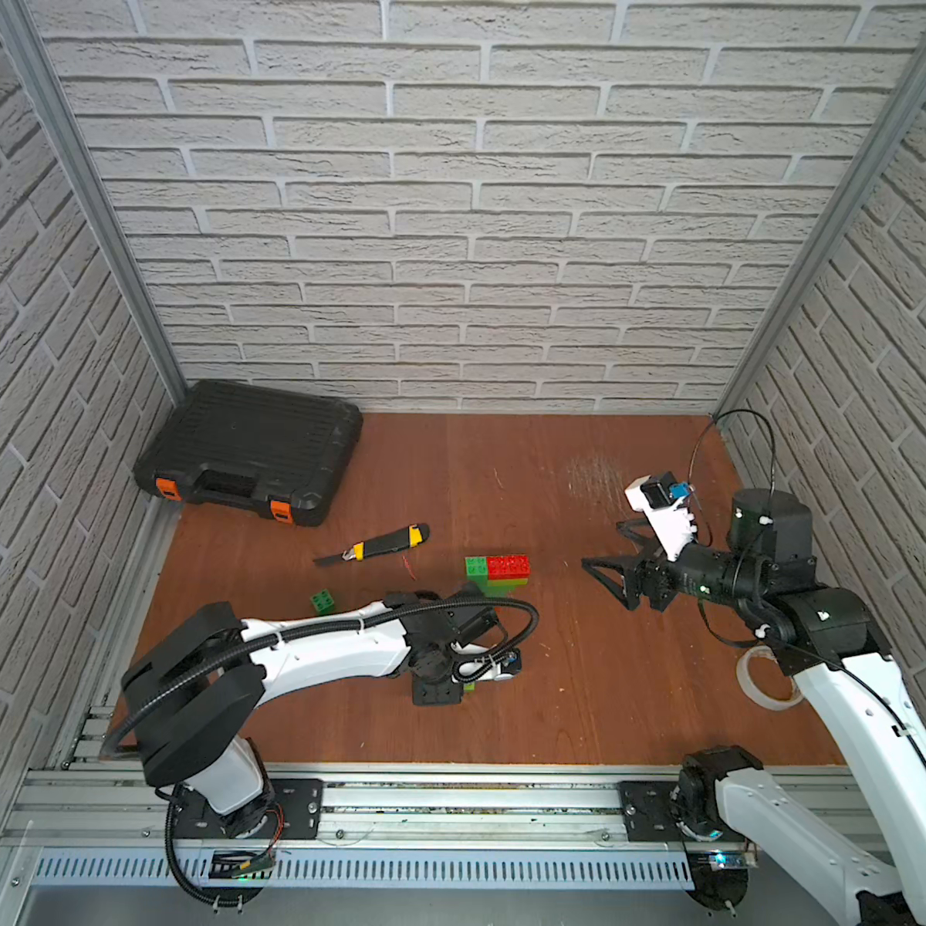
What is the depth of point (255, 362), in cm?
117.2
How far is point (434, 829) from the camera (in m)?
0.747
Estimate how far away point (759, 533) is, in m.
0.536
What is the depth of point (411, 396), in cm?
124.2
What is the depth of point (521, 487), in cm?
110.5
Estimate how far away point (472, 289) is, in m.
1.051
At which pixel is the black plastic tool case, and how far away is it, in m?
(290, 457), 1.057 m
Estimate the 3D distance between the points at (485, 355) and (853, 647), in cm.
82.0
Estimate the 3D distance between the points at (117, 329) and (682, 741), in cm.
114.2
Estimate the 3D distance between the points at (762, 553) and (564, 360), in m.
0.707
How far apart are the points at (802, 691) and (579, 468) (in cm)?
68.5
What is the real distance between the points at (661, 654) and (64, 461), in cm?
97.9
